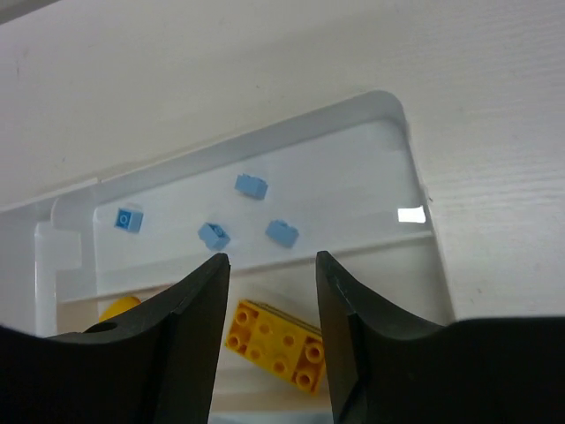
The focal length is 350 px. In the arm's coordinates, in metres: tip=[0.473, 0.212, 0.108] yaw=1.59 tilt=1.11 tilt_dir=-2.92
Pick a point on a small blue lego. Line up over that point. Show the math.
Small blue lego: pixel (285, 234)
Going straight down, the gripper lands at: (323, 267)
Error right in the image ≈ -0.018 m
Error up in the image ≈ 0.019 m
Image right, in the arm's axes = (cos(yaw), sin(yaw)) = (cos(1.59), sin(1.59)) = (-0.019, 1.000)
Image up, in the arm's axes = (-sin(yaw), cos(yaw)) = (-1.000, -0.019)
Move = error right × image right + error up × image up = -0.018 × (-0.019, 1.000) + 0.019 × (-1.000, -0.019) = (-0.019, -0.018) m
New position = tip + move = (0.473, 0.212) + (-0.019, -0.018) = (0.454, 0.194) m
Length of the move = √((-0.019)² + (-0.018)²) = 0.026 m
Lined up before moving (within 0.02 m)? 0.026 ≥ 0.02, so no
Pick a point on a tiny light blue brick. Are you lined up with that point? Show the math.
Tiny light blue brick: pixel (252, 185)
Going straight down, the gripper lands at: (323, 267)
Error right in the image ≈ -0.040 m
Error up in the image ≈ 0.052 m
Image right, in the arm's axes = (cos(yaw), sin(yaw)) = (cos(1.59), sin(1.59)) = (-0.019, 1.000)
Image up, in the arm's axes = (-sin(yaw), cos(yaw)) = (-1.000, -0.019)
Move = error right × image right + error up × image up = -0.040 × (-0.019, 1.000) + 0.052 × (-1.000, -0.019) = (-0.051, -0.041) m
New position = tip + move = (0.473, 0.212) + (-0.051, -0.041) = (0.422, 0.171) m
Length of the move = √((-0.051)² + (-0.041)²) = 0.065 m
Lined up (within 0.02 m)? 0.065 ≥ 0.02, so no
